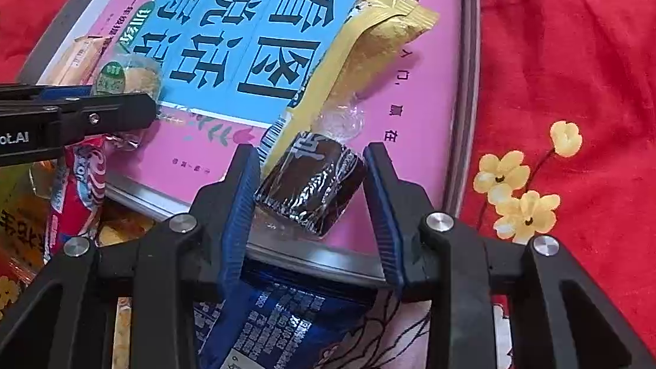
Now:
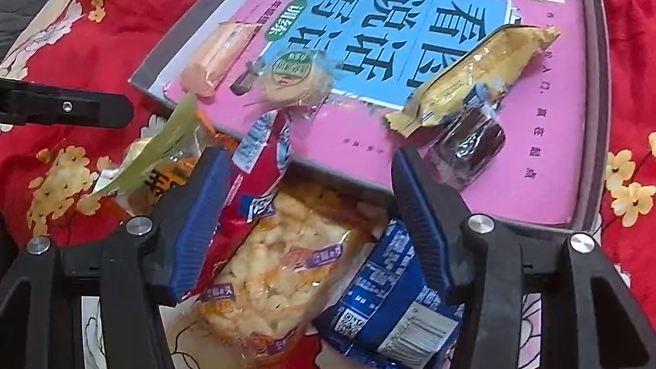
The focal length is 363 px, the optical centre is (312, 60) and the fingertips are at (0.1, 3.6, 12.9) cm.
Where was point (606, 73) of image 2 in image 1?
[475, 51]
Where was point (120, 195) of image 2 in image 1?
out of view
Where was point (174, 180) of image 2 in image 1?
[21, 220]
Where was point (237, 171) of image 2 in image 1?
[52, 211]
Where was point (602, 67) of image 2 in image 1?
[472, 43]
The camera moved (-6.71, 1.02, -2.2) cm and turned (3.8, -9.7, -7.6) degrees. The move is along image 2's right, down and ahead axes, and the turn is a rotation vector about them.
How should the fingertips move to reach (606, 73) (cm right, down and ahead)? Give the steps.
In image 1: (475, 51)
Lens distortion: too large to triangulate
Estimated depth ≈ 14.0 cm
Right of the camera ≈ 15.0 cm
Down from the camera ≈ 0.7 cm
Offset = (right, down, depth) − fingertips = (15.0, 0.7, 14.0) − (0.1, 3.6, 12.9) = (14.9, -2.9, 1.1) cm
Would closing now pinch that exact spot? no
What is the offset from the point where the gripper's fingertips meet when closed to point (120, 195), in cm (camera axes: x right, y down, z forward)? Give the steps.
In image 1: out of view, so can't triangulate
Estimated depth ≈ 17.1 cm
Right of the camera ≈ -10.7 cm
Down from the camera ≈ 7.5 cm
Offset = (right, down, depth) − fingertips = (-10.7, 7.5, 17.1) − (0.1, 3.6, 12.9) = (-10.8, 3.9, 4.2) cm
Would closing now pinch that exact spot? no
